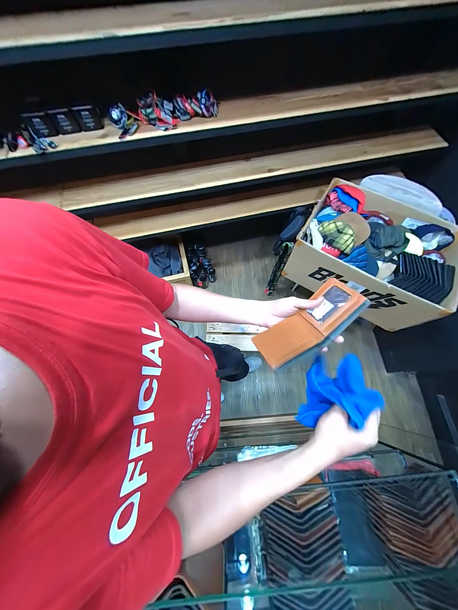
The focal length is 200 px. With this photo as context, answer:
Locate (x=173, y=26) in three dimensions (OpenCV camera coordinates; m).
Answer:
(-0.139, -0.706, 0.502)

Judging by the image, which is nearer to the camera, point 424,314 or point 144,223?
point 424,314

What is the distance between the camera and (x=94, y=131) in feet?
2.271

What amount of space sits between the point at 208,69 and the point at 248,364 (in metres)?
1.398

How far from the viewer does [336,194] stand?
100.8 cm

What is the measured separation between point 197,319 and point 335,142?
1.220 metres

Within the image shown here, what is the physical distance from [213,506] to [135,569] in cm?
12.3

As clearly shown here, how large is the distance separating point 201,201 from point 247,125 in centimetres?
52.9

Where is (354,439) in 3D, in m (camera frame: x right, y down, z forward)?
(0.190, 0.204, 0.299)

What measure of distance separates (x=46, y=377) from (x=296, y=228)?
1205 millimetres

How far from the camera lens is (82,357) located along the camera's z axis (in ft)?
0.598

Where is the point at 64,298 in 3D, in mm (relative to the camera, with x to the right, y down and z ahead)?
(-156, -6, 189)

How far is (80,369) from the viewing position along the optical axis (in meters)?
0.177

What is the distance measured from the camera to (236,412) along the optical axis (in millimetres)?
1364

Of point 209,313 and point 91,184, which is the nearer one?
point 209,313

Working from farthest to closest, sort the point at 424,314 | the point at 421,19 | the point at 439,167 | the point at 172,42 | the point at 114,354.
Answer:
the point at 439,167 → the point at 424,314 → the point at 421,19 → the point at 172,42 → the point at 114,354

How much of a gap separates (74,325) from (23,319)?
3.5 cm

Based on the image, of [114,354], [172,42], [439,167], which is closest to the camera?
[114,354]

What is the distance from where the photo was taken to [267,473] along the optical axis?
319 mm

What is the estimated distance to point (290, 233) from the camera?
1157 millimetres

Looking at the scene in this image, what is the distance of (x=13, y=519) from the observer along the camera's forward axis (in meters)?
0.124

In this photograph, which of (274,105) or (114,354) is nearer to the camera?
(114,354)

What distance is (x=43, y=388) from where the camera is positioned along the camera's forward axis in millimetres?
147
